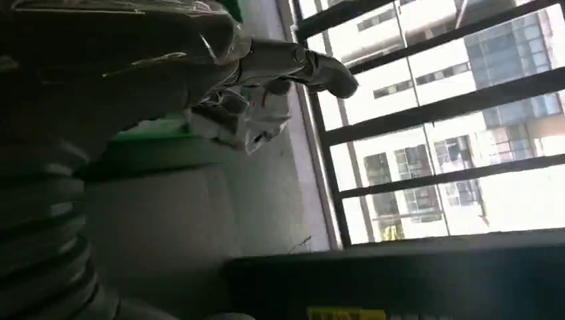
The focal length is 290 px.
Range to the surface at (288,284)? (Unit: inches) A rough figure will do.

14 inches

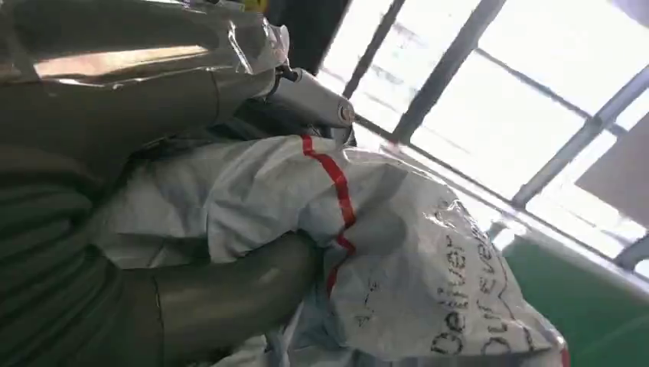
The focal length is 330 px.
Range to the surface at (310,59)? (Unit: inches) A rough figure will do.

12 inches

